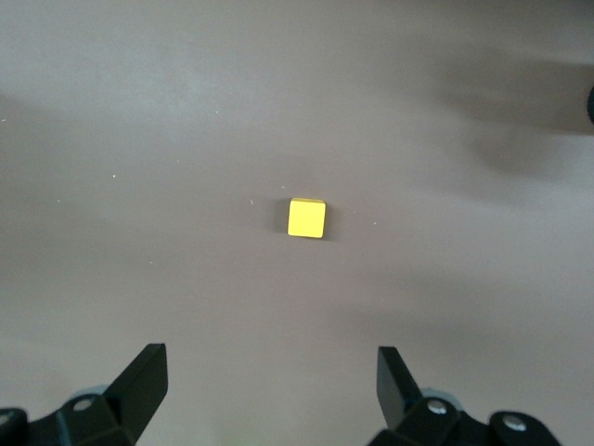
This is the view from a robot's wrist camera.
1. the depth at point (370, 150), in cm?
53.8 cm
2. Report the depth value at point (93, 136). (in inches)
21.7 in
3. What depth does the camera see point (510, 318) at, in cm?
57.1 cm
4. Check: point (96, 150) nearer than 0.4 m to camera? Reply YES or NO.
NO
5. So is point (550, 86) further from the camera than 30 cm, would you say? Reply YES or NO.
YES
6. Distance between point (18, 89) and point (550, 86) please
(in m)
0.792 m
